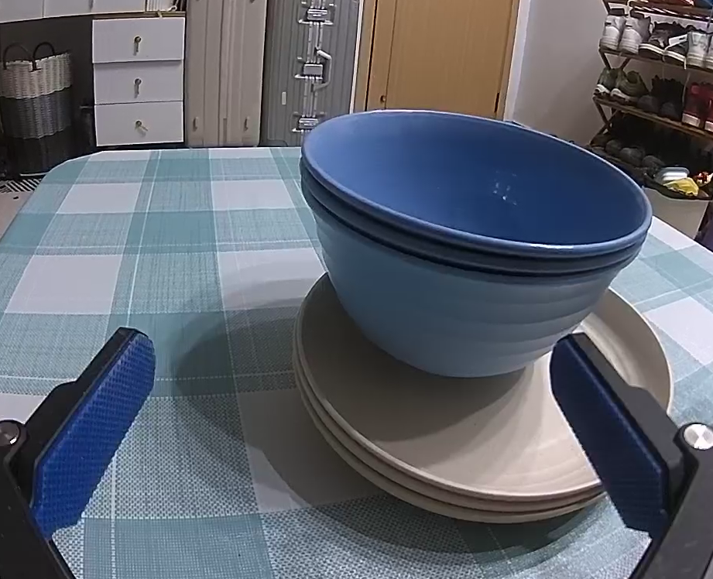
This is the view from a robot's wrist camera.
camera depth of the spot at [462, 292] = 17.3 centimetres
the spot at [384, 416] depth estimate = 22.9 centimetres
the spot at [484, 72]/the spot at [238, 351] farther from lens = the spot at [484, 72]
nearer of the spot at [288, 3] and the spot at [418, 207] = the spot at [418, 207]
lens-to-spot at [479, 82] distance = 278.1 centimetres
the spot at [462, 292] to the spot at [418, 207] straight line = 13.2 centimetres
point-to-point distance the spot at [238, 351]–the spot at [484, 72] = 297.5 centimetres
